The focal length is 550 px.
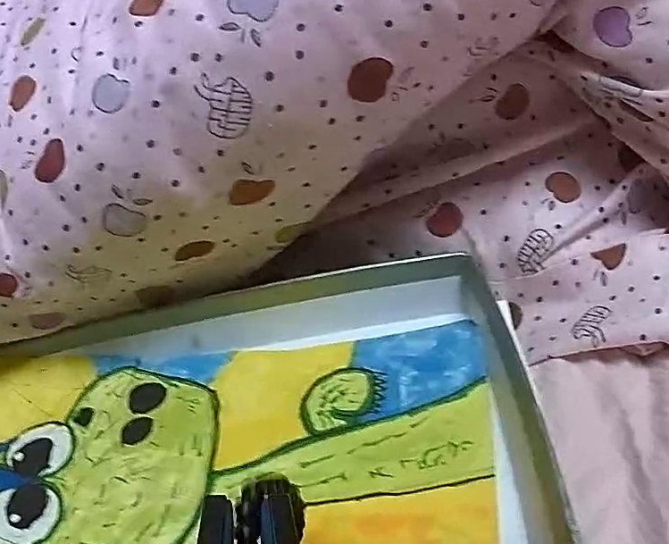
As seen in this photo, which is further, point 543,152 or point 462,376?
point 543,152

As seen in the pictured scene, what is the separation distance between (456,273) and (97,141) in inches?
7.00

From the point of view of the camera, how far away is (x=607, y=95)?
0.23 metres

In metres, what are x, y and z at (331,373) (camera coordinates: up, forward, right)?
(-0.050, 0.266, -0.001)

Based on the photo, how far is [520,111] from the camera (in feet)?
0.89

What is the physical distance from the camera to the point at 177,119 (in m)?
0.20

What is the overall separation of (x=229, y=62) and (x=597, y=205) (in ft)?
0.62

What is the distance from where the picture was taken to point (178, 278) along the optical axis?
0.905ft

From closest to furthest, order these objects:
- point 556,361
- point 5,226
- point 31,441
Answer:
point 5,226 → point 556,361 → point 31,441

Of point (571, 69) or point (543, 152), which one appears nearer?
point (571, 69)

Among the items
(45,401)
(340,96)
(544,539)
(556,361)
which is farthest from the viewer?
(45,401)

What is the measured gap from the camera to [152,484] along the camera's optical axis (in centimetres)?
23.1

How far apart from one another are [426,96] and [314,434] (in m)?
0.15

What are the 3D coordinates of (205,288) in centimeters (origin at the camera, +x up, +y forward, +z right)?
(-0.9, 29.2, -6.9)

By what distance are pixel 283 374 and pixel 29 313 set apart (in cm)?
14.1

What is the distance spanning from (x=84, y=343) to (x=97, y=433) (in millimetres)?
61

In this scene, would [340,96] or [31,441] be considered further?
[31,441]

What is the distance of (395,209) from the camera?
0.964ft

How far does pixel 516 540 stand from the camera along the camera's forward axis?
17.4cm

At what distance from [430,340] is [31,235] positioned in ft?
0.64

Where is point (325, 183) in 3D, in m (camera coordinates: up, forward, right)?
(0.039, 0.244, -0.003)

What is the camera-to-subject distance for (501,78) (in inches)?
10.42

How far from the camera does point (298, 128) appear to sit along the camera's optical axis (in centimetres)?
20.7
